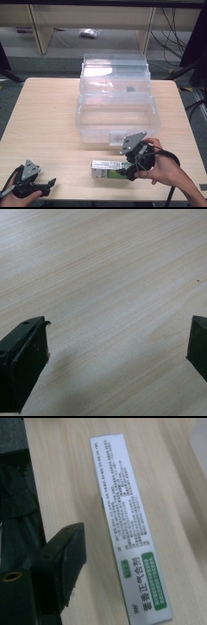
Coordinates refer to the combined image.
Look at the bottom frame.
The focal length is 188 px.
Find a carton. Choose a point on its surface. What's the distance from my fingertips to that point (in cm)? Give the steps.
Where the fingertips would meet: at (144, 532), depth ≈ 11.2 cm
Carton: at (131, 525), depth ≈ 12.8 cm
Forward = object depth - fingertip depth = 12.8 - 11.2 = 1.6 cm
Right of the fingertips ≈ -0.8 cm
Down from the fingertips ≈ -0.4 cm
Total distance = √(forward² + right² + down²) = √(1.6² + (-0.8)² + (-0.4)²) = 1.8 cm
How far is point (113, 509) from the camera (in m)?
0.13
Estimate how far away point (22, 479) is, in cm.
32.4
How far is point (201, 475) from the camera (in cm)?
25.1
